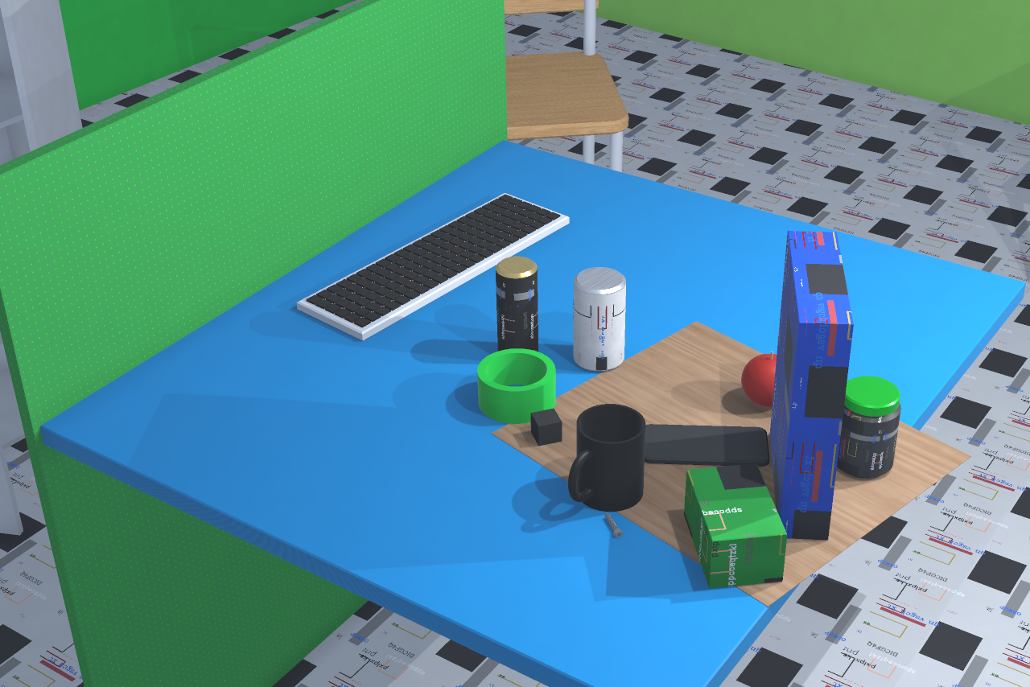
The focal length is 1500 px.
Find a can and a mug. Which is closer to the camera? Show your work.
Can: at (517, 303), depth ≈ 190.3 cm
Mug: at (608, 462), depth ≈ 165.5 cm
Compare the depths: 165.5 < 190.3
Answer: mug
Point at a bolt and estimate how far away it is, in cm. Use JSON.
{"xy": [613, 526], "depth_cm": 165.9}
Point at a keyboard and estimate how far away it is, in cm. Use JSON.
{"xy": [431, 265], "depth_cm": 214.5}
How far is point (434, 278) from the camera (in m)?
2.113
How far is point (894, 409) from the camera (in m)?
1.689
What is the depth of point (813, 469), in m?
1.592
